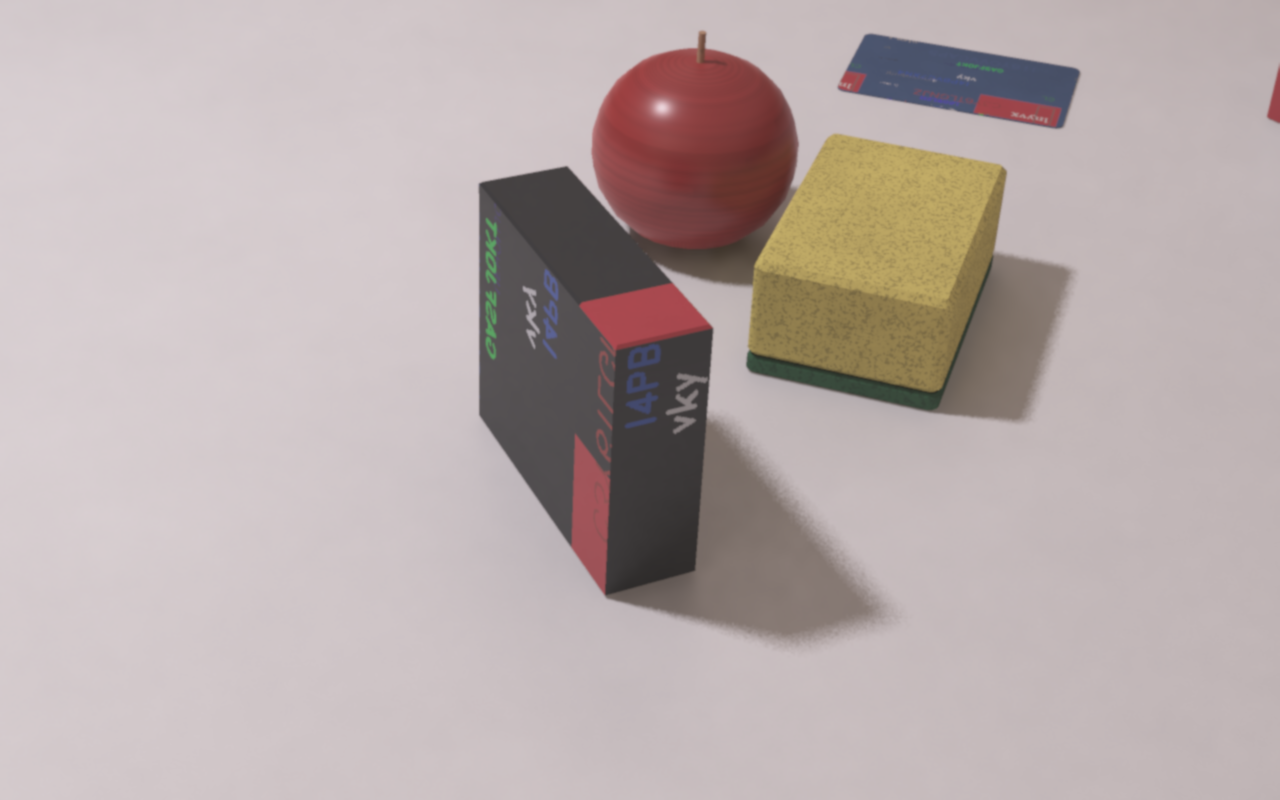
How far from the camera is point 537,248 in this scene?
528 mm

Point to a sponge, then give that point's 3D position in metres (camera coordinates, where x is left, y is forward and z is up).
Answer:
[876,271], at (-0.069, 0.603, 0.037)

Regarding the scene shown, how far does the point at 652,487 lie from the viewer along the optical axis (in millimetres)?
523

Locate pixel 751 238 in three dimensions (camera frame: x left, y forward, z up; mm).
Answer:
(-37, 692, 54)

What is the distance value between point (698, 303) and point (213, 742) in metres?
0.235

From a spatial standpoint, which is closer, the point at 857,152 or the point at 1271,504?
the point at 1271,504

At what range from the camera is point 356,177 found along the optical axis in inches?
28.13

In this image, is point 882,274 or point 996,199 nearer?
point 882,274

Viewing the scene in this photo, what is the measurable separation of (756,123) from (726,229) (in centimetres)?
3.5

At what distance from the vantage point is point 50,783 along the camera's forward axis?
475 mm

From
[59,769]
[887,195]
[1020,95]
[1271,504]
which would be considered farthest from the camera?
[1020,95]

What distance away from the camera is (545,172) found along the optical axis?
1.842 ft

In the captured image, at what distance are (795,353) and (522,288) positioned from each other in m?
0.108

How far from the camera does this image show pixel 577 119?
757 mm

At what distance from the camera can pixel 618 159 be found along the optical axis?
654 mm

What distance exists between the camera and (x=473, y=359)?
24.61 inches

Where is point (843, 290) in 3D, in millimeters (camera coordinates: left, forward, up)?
(-59, 599, 32)

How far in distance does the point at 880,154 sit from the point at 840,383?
89mm
